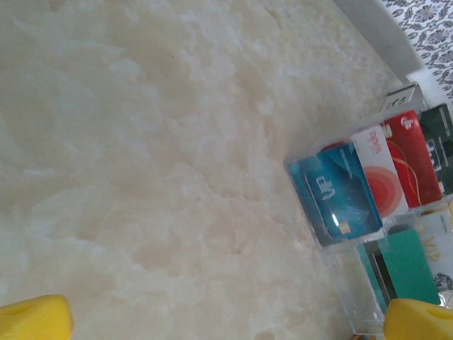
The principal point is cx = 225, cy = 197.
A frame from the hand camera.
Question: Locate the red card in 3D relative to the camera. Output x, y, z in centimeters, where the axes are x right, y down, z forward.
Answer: (16.5, -4.7, 28.6)

